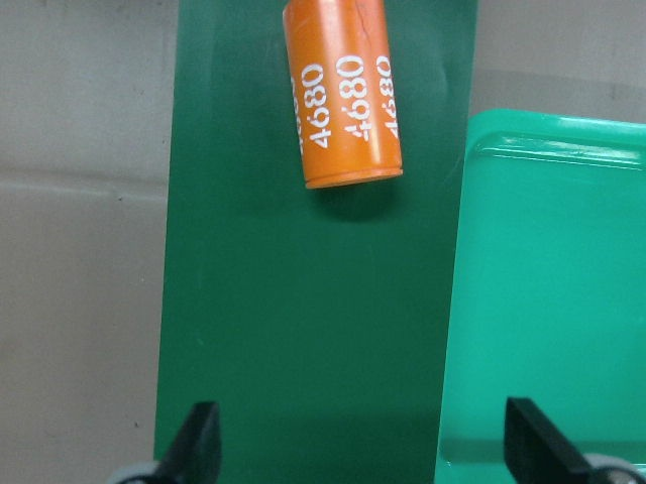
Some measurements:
Input: how far should the hand go to the side and up or down to be in front of the orange cylinder at pixel (337, 37)
(in centimeters) Answer in a sentence.
Output: Adjust 0.7 centimetres left and 14.1 centimetres up.
Input: Would the orange cylinder at pixel (337, 37) remain out ahead of the end effector after it moves 2.2 centimetres forward? Write 1 for yes and 0 for no.
Output: 1
